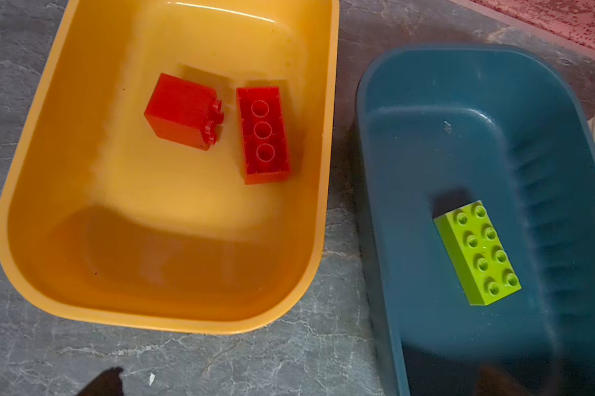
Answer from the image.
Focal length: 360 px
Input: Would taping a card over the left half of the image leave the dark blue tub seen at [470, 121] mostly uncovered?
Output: Yes
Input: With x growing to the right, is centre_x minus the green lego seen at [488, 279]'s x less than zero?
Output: Yes
